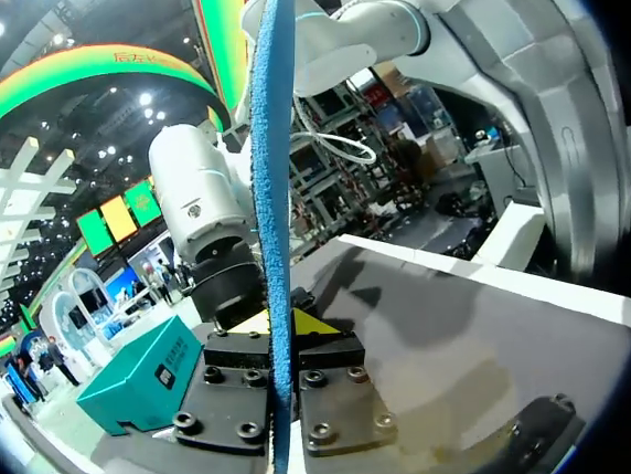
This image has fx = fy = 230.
I'd like the distance from the camera to the spot at x=476, y=229. (Unit: metres) ~1.44 m
What depth does the camera see the spot at x=147, y=304 at, in metres? ~4.39 m
Depth comparison between the spot at x=473, y=239 and the spot at x=308, y=196: which is farther? The spot at x=308, y=196
Depth ordering question: the spot at x=399, y=118 in front of the spot at x=146, y=295 relative to the camera? Yes
